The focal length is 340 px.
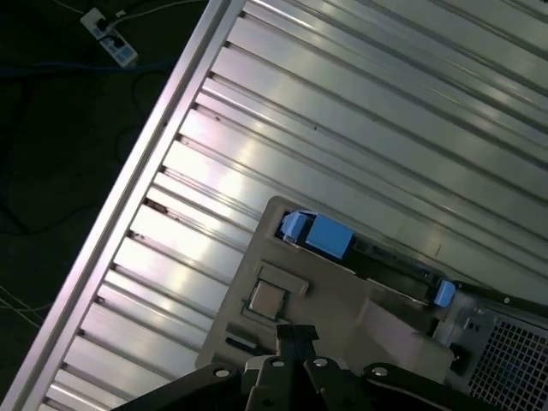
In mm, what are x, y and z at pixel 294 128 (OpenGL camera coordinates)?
(25, 91, -386)

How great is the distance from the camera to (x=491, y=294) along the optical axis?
1.037ft

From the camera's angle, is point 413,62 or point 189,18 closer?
point 413,62

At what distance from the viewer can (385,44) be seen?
0.393m

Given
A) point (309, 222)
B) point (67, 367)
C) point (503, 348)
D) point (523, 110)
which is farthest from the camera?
point (523, 110)

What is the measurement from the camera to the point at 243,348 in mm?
345

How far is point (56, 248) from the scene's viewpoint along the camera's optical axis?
1177mm

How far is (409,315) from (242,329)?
184 mm

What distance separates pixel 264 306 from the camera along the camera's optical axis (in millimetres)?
356

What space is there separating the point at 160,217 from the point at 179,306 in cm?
10.1

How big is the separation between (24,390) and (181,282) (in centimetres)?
20.0

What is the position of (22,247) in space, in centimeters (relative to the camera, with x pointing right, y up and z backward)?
(-86.8, -13.1, -117.1)

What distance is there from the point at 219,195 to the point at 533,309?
30.4 centimetres

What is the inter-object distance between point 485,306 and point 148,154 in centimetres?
39.0

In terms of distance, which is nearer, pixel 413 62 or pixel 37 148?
pixel 413 62

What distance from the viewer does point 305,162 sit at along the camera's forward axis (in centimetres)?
38.5

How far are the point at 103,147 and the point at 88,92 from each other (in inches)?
8.13

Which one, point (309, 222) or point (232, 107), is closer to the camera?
point (309, 222)

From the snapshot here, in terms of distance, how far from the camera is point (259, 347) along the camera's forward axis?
0.358 metres

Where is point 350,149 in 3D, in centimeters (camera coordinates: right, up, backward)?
(8.9, 6.8, -38.7)

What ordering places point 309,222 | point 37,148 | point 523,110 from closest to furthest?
point 309,222
point 523,110
point 37,148

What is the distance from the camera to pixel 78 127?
1192 mm

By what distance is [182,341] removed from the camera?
0.372 m
